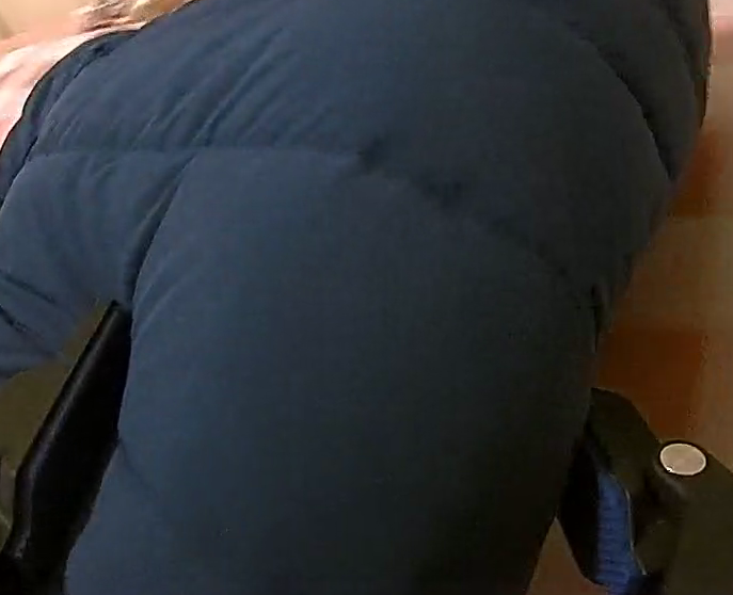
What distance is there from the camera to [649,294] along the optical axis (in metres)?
0.24

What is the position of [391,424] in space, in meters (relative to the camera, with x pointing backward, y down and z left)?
(-0.077, 0.015, -0.003)

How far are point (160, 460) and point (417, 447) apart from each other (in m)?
0.03

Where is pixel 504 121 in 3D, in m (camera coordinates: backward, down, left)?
(-0.091, -0.025, -0.020)

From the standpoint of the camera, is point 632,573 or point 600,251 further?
point 600,251

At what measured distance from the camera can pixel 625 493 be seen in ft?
0.25

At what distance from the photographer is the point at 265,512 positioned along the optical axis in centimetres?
7.3

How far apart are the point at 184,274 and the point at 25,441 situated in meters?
0.03

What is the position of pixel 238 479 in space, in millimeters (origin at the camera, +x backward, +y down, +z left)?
(-74, 22, 14)

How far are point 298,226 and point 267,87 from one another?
28 millimetres

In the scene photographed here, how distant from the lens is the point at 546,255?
0.287 ft

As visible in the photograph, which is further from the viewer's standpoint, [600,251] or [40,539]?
[600,251]

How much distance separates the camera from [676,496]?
0.07 metres

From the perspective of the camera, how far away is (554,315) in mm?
87

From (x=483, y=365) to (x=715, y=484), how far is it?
0.04m

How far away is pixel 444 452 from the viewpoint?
0.254 ft

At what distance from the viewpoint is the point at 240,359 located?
0.262ft

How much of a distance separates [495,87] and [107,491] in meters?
0.08

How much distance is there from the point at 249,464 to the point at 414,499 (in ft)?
0.06

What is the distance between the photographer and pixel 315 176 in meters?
0.09
